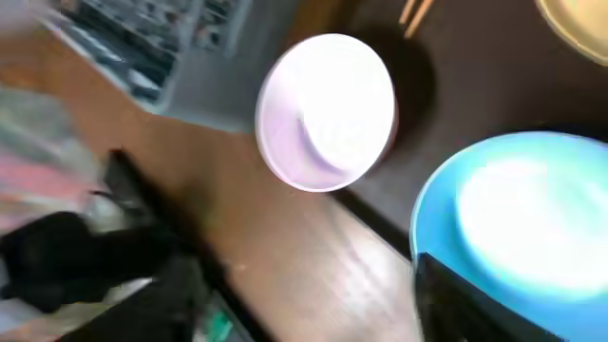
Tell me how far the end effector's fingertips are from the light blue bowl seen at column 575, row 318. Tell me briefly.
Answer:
Approximately 17.6 centimeters.
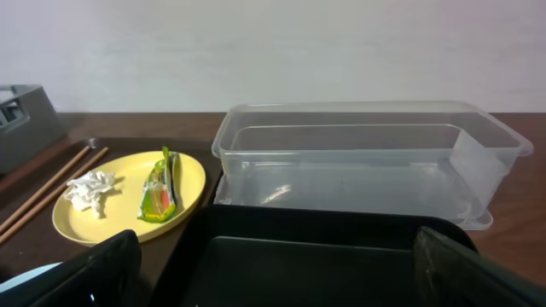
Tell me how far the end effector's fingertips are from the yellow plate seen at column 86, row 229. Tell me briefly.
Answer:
Approximately 31.9 centimeters.
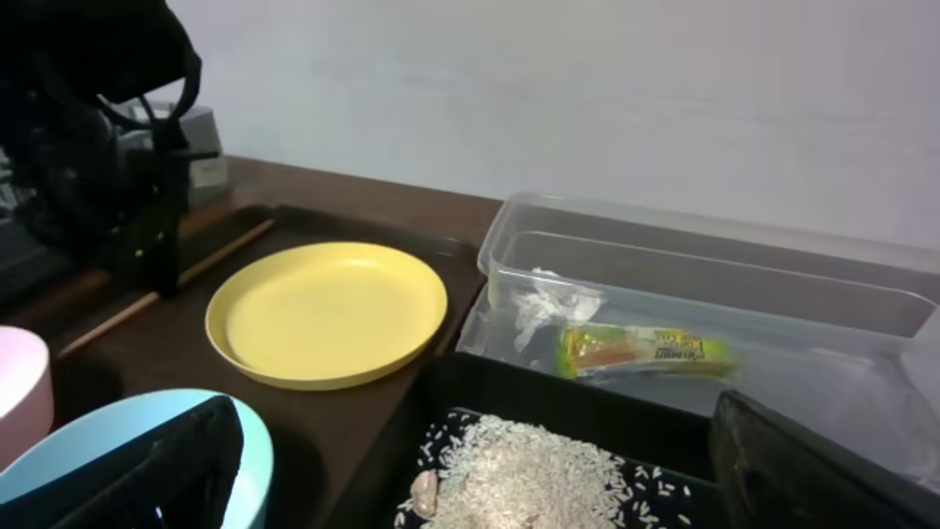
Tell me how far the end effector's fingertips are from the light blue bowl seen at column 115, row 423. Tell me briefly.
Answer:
Approximately 23.7 centimeters.
